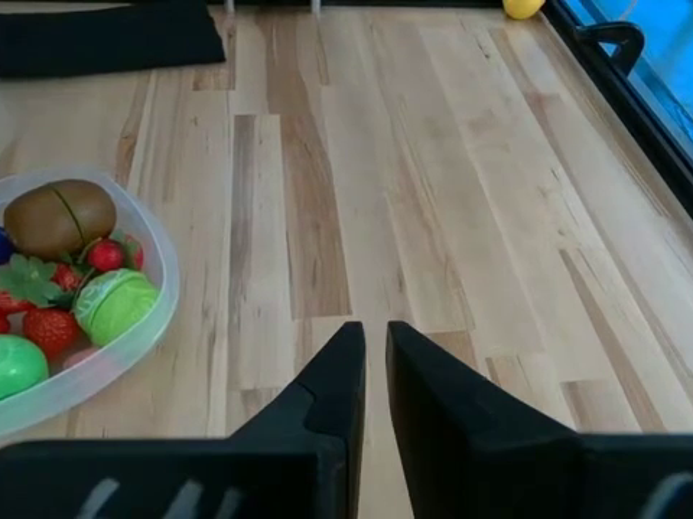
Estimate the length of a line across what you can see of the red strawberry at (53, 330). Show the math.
True size ≈ 3.1 cm
Opposite edges: (32, 309), (69, 346)
Apparent size = sqrt((69 - 32)^2 + (346 - 309)^2) = 52 px
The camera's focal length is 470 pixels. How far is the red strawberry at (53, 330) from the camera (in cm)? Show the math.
Depth = focal length * true size / apparent size = 470 * 3.1 / 52 = 28.0 cm
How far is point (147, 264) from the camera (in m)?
0.312
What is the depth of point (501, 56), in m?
0.561
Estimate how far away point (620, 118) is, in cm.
50.2
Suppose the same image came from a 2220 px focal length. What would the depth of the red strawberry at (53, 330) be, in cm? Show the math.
Depth = focal length * true size / apparent size = 2220 * 3.1 / 52 = 132.3 cm
